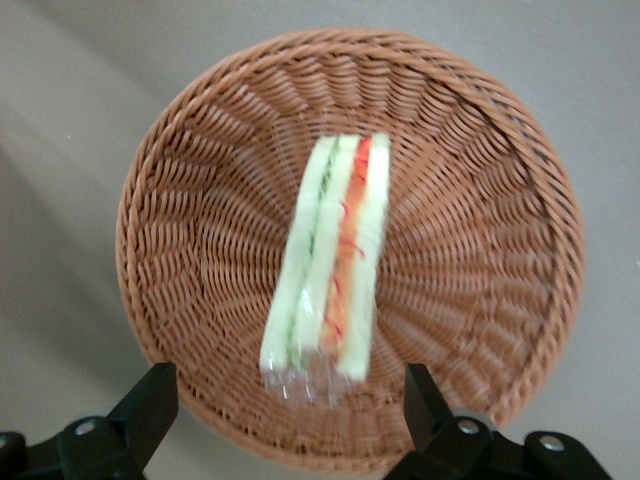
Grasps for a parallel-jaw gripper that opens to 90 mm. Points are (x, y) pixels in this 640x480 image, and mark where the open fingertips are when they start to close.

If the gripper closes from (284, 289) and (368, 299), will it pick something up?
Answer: No

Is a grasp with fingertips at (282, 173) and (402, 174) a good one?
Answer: No

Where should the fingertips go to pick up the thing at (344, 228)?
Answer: [[260, 287], [394, 301]]

